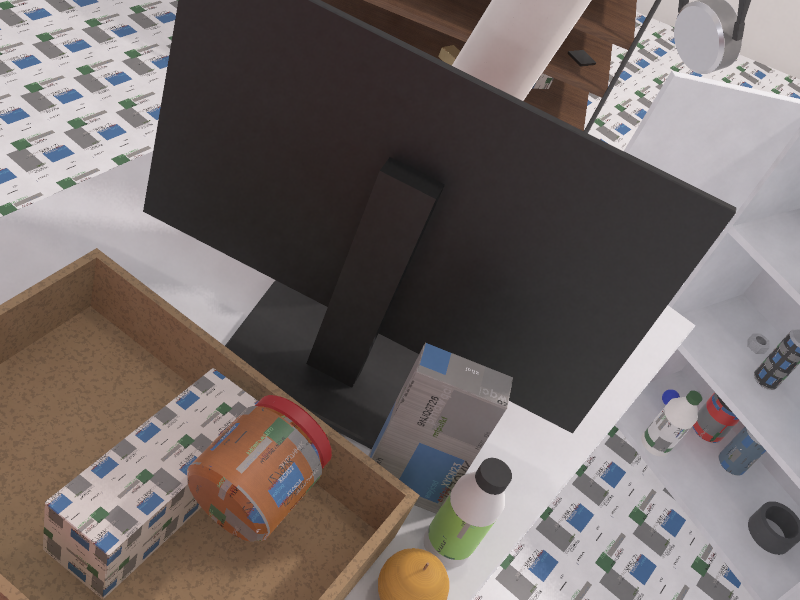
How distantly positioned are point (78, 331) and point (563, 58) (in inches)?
65.66

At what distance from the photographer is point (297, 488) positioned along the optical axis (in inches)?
31.08

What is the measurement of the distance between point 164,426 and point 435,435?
0.241 meters

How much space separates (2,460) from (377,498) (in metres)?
0.335

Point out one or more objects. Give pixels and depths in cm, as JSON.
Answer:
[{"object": "jar", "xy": [259, 467], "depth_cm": 76.8}, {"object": "box", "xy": [138, 487], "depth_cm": 79.4}]

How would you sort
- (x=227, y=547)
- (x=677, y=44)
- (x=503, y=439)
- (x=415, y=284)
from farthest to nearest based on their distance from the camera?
(x=677, y=44), (x=503, y=439), (x=415, y=284), (x=227, y=547)

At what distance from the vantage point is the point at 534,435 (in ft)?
3.512

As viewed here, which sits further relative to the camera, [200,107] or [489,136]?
[200,107]

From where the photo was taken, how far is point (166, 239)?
43.33 inches

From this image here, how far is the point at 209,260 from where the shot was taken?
1.099m

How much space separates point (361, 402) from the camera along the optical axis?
3.325 feet

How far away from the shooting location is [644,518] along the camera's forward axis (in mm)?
1993

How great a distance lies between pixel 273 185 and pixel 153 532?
0.338 meters

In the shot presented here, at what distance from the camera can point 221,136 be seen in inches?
36.06

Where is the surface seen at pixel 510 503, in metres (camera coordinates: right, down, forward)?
(0.114, 0.209, 0.997)

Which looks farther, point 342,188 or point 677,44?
point 677,44

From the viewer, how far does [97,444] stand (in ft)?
2.927

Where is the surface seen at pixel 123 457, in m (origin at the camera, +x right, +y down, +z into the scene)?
(-0.231, 0.132, 0.809)
